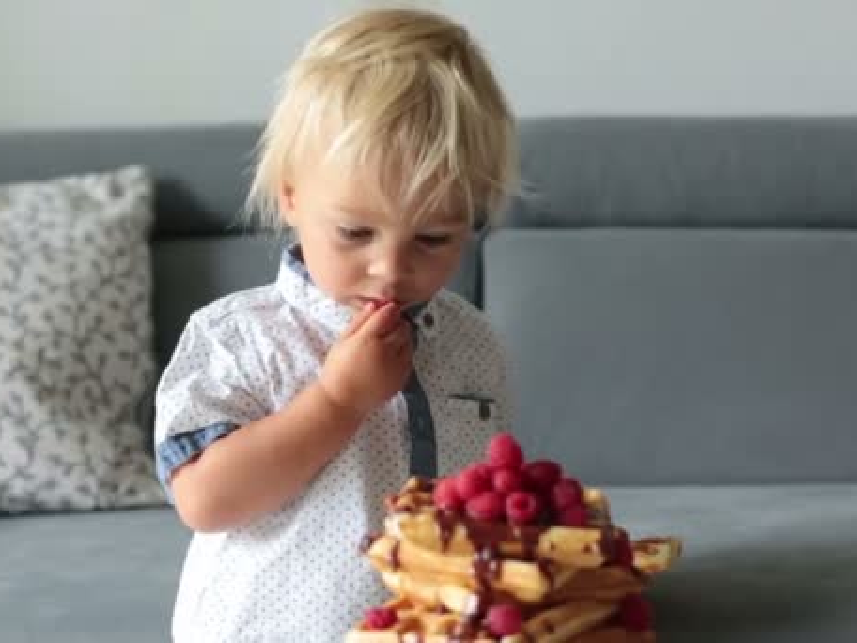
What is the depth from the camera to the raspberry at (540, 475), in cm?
135.8
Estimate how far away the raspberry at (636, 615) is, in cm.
140.1
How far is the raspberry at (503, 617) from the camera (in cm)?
133.0
